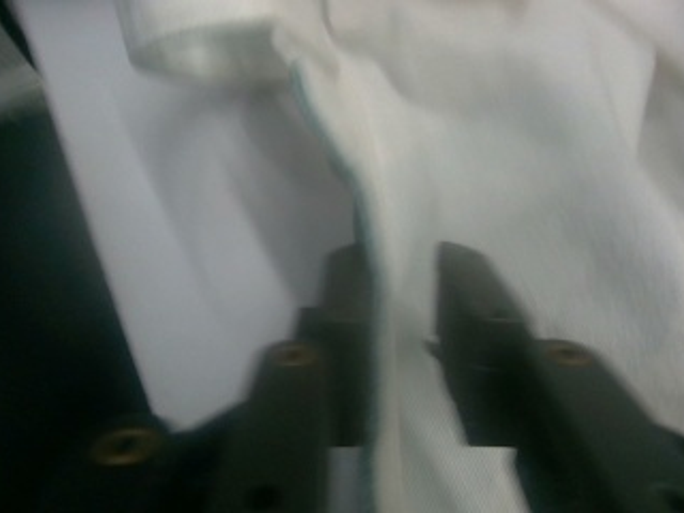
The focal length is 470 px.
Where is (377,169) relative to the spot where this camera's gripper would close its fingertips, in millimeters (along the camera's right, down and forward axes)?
(-2, -33, 34)

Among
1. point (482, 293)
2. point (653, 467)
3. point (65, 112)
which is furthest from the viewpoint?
point (65, 112)

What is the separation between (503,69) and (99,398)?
17.2 centimetres

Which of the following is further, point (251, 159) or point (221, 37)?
point (251, 159)

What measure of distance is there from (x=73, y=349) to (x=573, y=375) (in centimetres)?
15.1

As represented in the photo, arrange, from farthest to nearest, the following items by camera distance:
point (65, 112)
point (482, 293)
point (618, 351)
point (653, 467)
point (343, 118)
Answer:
point (65, 112) → point (343, 118) → point (618, 351) → point (482, 293) → point (653, 467)

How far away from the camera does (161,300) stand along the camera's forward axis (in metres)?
0.160

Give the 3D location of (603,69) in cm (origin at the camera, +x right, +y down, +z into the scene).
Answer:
(9.7, -7.0, 16.7)

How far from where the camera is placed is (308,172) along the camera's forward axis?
0.550 ft

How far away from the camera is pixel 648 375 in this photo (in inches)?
4.50

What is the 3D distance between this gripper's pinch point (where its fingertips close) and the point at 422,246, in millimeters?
32

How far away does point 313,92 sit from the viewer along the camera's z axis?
5.15 inches

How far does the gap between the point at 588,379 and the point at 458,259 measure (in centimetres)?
3.5

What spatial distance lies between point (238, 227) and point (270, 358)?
0.329 ft

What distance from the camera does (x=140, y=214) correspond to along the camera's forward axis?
0.172 m

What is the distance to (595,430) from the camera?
53mm

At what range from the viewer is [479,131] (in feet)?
0.532

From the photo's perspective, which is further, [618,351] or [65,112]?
[65,112]

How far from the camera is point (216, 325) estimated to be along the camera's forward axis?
15.5 centimetres

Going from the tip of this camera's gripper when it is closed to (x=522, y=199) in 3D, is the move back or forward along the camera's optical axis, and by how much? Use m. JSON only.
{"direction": "forward", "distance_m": 0.035}

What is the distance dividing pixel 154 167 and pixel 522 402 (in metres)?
0.157

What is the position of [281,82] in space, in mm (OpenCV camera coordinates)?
(-23, -67, 179)

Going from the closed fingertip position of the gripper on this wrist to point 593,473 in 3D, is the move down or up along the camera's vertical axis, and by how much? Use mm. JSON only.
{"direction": "down", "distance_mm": 17}

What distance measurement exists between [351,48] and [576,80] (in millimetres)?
83

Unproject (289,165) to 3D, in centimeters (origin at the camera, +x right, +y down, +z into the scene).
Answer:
(-1.9, -3.3, 17.0)

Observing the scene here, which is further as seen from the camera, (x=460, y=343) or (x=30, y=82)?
(x=30, y=82)

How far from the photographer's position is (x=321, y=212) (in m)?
0.162
